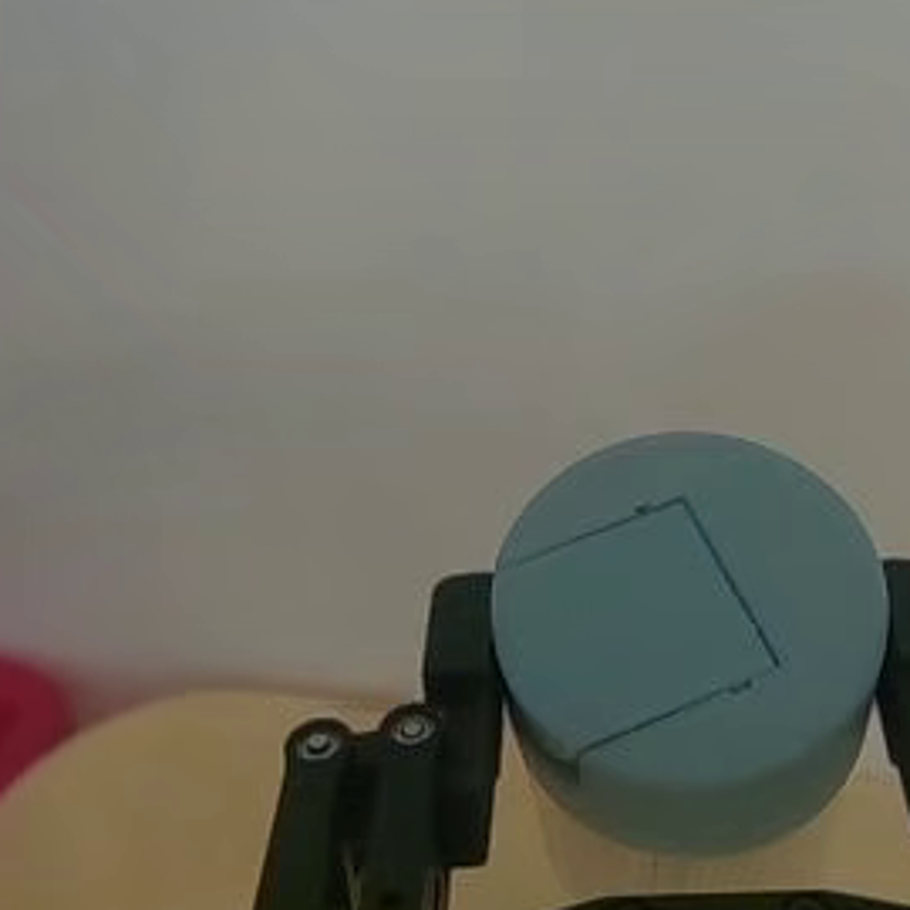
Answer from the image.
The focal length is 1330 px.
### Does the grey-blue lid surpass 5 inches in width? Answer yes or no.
No

